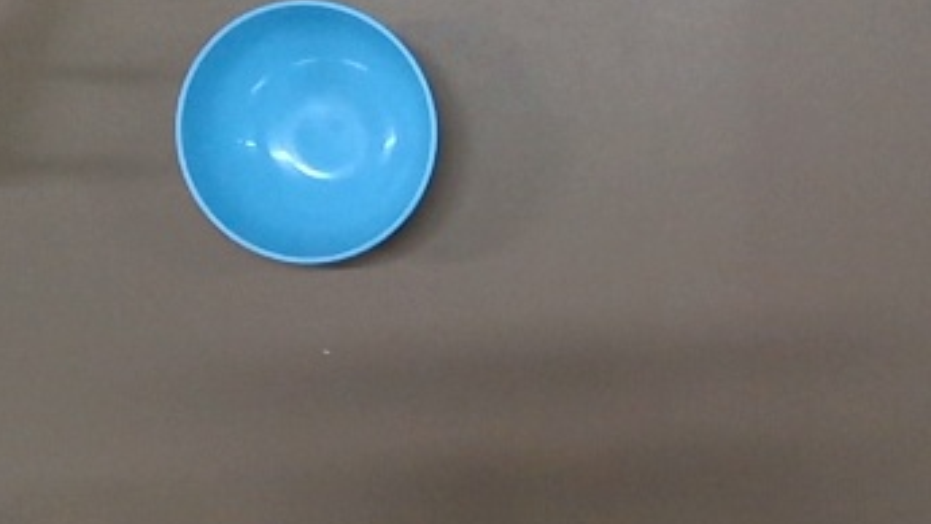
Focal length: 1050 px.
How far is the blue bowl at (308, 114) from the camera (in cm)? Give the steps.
True span ~ 13.6 cm
Edge pixels: (306, 1), (306, 263)
Span in the image = 263 - 1 = 262 px
Depth = focal length * true span / span in the image = 1050 * 13.6 / 262 = 54.5 cm
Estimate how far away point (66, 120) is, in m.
0.58
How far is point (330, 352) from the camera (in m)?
0.59
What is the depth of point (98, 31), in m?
0.58
